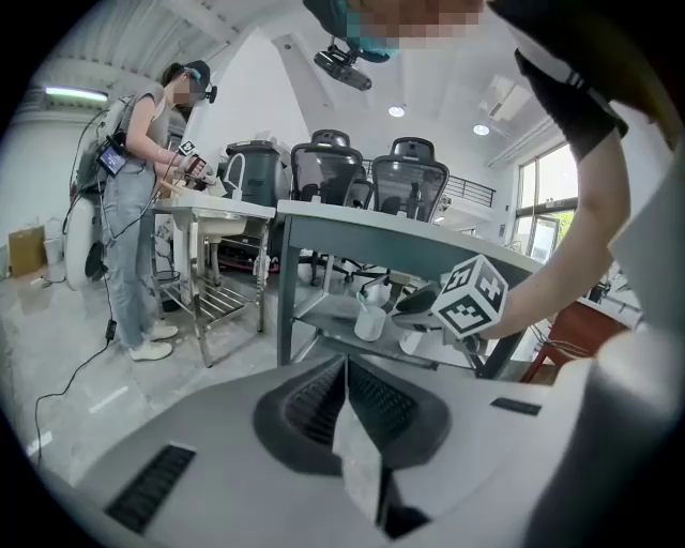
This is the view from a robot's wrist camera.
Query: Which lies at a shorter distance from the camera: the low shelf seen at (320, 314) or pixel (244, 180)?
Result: The low shelf seen at (320, 314)
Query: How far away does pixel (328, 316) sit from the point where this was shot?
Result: 21.9 in
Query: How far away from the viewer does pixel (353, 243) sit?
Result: 14.0 in
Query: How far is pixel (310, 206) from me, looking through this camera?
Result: 13.6 in
